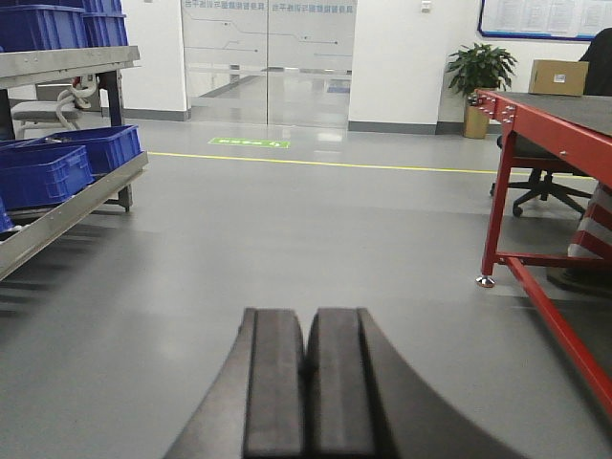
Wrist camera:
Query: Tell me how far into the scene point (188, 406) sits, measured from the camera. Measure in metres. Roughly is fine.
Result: 1.4 m
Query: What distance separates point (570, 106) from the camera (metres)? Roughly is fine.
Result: 1.8 m
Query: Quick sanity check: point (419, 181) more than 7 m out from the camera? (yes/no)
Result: no
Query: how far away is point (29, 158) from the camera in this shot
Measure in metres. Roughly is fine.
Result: 2.0 m
